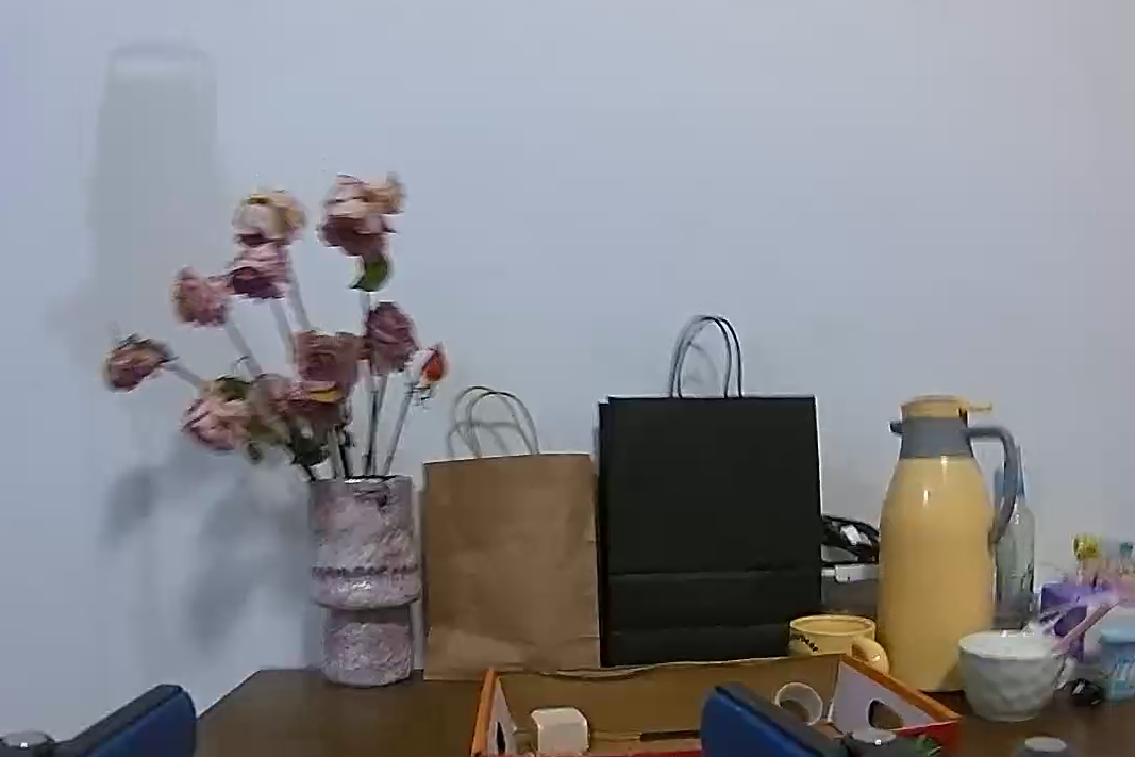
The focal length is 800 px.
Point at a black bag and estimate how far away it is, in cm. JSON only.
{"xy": [706, 483], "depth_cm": 85.9}
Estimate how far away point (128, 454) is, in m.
1.034
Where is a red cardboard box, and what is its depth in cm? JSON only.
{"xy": [623, 705], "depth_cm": 68.4}
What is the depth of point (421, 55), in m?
0.983
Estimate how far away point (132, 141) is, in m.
1.024
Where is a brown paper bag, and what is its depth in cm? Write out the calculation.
Pixel: (511, 527)
Endpoints: (425, 568), (596, 563)
Size in pixels = √((596 - 425)² + (568 - 563)²) = 171 px
Actual size ≈ 20.6 cm
Distance = focal length × actual size / size in pixels = 800 × 20.6 / 171 = 96.4 cm
